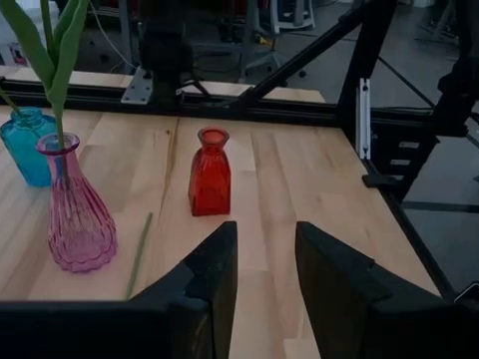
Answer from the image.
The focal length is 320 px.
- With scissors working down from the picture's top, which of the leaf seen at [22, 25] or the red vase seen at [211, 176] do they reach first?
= the leaf
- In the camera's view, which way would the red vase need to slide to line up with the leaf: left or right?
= left
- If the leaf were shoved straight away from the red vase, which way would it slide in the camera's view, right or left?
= left
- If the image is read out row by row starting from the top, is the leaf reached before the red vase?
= yes
